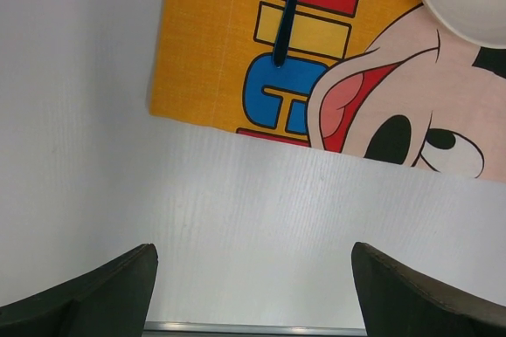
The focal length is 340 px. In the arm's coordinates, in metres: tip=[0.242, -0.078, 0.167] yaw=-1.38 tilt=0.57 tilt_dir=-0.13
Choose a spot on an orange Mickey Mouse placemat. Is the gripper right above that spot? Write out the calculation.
Orange Mickey Mouse placemat: pixel (375, 83)
Spot straight below the gripper: (220, 174)
Offset right in the image ≈ 0.132 m
Offset up in the image ≈ 0.071 m
Image right, in the arm's axes = (cos(yaw), sin(yaw)) = (cos(-1.38), sin(-1.38)) = (0.190, -0.982)
Image up, in the arm's axes = (-sin(yaw), cos(yaw)) = (0.982, 0.190)
Move = offset right × image right + offset up × image up = 0.132 × (0.190, -0.982) + 0.071 × (0.982, 0.190) = (0.095, -0.116) m
Goal = tip + move = (0.242, -0.078) + (0.095, -0.116) = (0.337, -0.194) m
Length of the move = √(0.095² + (-0.116)²) = 0.150 m
Lined up (within 0.02 m)? 0.150 ≥ 0.02, so no
